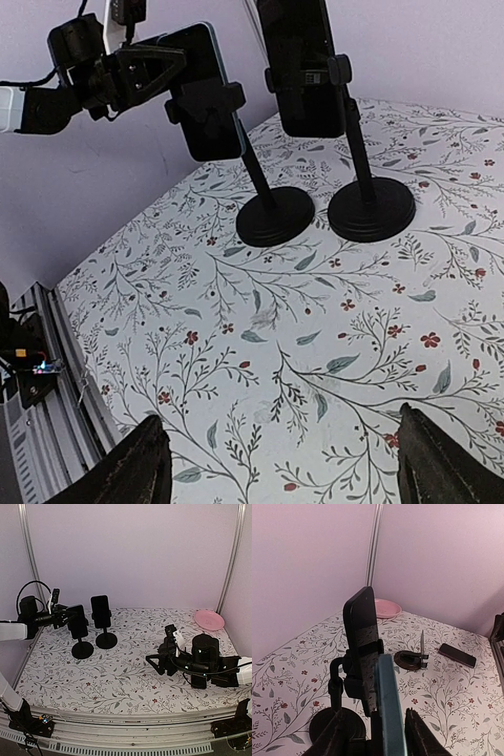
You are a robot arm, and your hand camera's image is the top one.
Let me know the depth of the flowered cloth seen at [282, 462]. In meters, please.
approximately 0.259 meters

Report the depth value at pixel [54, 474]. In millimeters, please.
approximately 316 millimeters

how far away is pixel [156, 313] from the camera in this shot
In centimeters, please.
approximately 44.9 centimeters

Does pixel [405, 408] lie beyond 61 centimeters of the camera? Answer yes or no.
no

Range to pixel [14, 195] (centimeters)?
approximately 58.0 centimeters

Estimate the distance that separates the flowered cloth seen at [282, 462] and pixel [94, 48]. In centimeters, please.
approximately 47.0 centimeters

